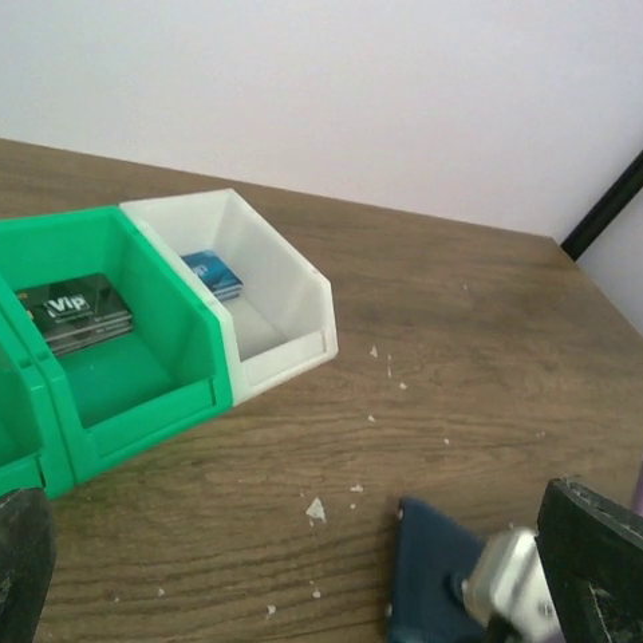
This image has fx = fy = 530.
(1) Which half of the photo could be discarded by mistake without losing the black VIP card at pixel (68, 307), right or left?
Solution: right
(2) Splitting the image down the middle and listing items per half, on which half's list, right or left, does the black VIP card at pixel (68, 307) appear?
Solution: left
